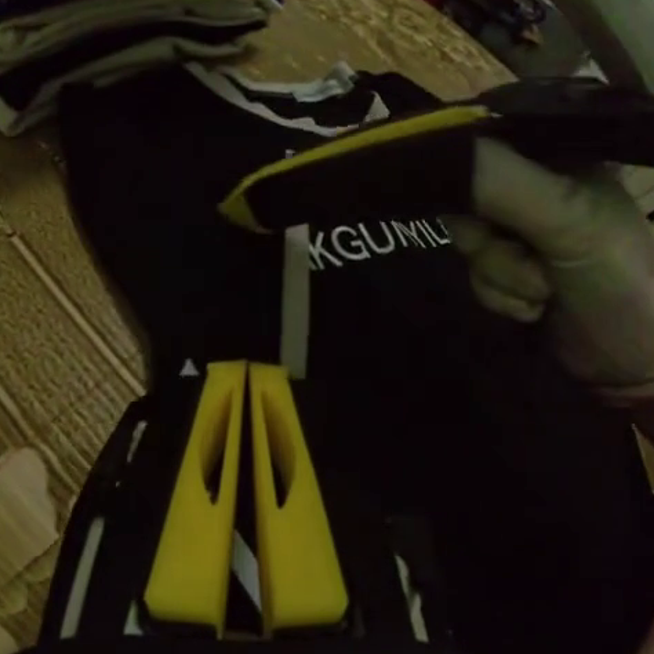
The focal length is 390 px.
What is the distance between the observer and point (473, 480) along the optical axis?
242mm

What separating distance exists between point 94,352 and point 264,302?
0.099 m

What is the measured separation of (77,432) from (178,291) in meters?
0.094

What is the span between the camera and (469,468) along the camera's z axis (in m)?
0.245

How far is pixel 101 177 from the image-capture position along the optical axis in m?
0.216

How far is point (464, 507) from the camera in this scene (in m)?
0.229

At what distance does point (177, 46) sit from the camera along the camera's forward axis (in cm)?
27.9

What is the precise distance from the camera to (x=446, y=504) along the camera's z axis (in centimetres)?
22.5

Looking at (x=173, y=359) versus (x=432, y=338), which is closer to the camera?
(x=173, y=359)

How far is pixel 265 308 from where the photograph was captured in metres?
0.224

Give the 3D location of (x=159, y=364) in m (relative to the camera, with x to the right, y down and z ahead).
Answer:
(-0.086, 0.018, 0.188)

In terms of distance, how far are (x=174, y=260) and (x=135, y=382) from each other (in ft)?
0.248

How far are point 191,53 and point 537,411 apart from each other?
1.407 ft

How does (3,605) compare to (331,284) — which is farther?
(331,284)

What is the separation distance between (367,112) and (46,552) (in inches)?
17.12

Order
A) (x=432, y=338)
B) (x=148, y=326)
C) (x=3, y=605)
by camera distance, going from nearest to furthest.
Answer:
(x=3, y=605) < (x=148, y=326) < (x=432, y=338)

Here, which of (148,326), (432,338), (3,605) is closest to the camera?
(3,605)

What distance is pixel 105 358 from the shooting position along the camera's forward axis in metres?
0.178

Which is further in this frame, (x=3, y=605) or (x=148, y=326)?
(x=148, y=326)

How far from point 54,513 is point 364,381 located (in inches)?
7.27

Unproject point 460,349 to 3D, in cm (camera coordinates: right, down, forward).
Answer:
(9.9, 1.4, 28.3)

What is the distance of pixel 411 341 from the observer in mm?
264

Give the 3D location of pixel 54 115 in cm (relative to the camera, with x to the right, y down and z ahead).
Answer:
(-19.2, -17.0, 22.5)
